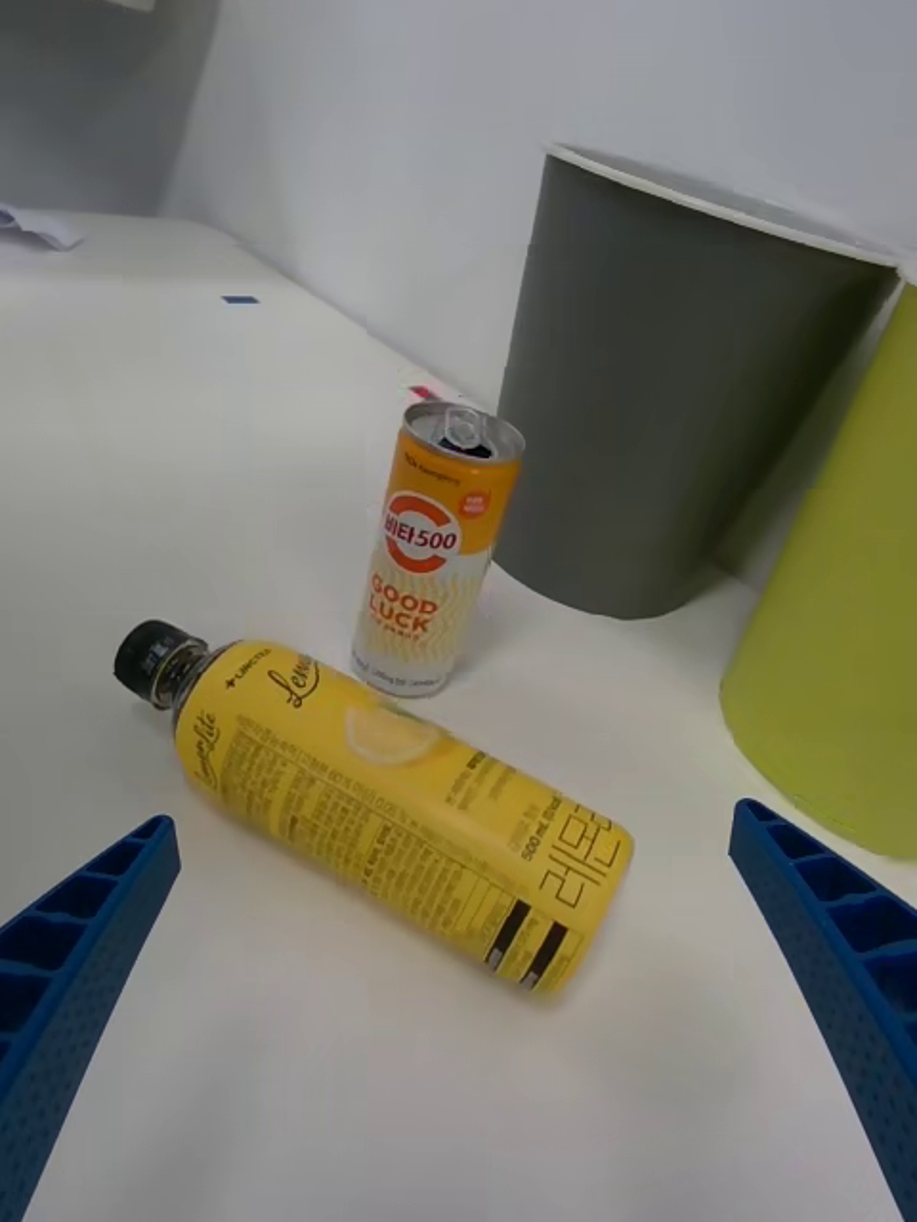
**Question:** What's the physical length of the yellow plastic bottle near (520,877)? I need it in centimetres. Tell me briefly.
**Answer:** Around 20.3 cm long.

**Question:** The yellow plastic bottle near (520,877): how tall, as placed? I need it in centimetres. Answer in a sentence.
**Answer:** I'd say 6.5 cm.

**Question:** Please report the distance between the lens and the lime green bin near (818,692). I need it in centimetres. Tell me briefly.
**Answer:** About 35.0 cm from the camera.

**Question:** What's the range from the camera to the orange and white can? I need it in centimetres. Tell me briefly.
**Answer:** Somewhere near 29.2 cm.

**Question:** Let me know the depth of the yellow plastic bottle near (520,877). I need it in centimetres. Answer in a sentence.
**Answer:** It's about 23.6 cm away.

